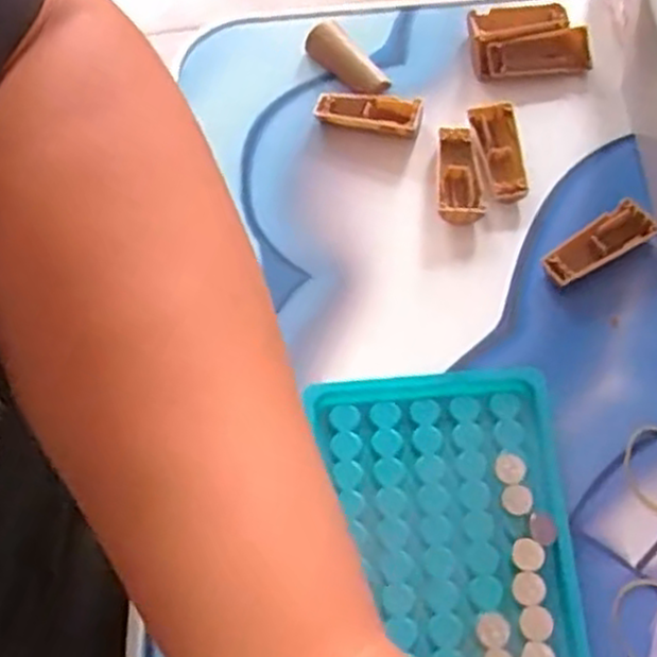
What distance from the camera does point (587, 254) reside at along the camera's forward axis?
33.5 centimetres

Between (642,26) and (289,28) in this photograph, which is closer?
(642,26)

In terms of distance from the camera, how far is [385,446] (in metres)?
0.311

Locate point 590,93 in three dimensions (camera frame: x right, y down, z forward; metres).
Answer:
(0.128, -0.114, 0.385)

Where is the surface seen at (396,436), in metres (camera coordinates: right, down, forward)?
(0.027, 0.042, 0.312)

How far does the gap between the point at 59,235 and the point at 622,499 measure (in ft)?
0.707

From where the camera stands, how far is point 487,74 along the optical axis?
0.386 m

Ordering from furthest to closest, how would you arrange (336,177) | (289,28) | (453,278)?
(289,28) > (336,177) > (453,278)

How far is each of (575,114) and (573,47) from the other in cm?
3.4

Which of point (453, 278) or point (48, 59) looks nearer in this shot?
point (48, 59)

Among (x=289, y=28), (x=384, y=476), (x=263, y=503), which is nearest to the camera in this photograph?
(x=263, y=503)

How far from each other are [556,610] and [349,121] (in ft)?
0.760

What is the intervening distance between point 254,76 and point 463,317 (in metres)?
0.201

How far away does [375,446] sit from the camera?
12.24 inches

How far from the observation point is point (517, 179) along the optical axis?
13.92 inches

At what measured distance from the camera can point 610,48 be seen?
39.2cm

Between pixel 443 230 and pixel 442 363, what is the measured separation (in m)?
0.064

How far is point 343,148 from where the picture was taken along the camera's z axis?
0.386 m

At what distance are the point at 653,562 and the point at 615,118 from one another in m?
0.209

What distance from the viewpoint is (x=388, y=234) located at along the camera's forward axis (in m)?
0.356

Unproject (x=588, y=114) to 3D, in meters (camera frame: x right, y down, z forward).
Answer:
(0.125, -0.103, 0.381)

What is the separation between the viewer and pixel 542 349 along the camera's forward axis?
1.058ft

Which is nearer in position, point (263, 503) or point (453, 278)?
point (263, 503)
